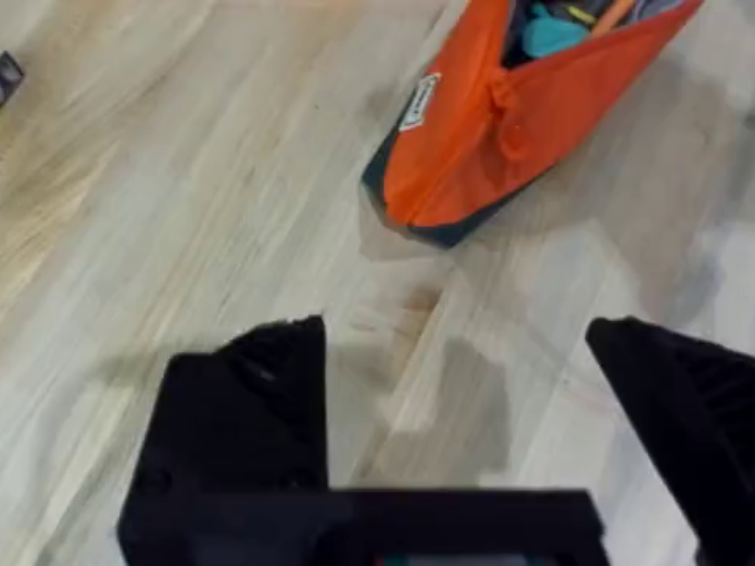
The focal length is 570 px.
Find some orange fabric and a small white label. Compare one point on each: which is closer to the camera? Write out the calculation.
Orange fabric: pixel (510, 120), depth ≈ 30.1 cm
Small white label: pixel (425, 87), depth ≈ 35.3 cm
Depths: 30.1 < 35.3
Closer to the camera: orange fabric
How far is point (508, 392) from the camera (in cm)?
36.2
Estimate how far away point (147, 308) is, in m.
0.35
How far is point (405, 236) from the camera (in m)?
0.38
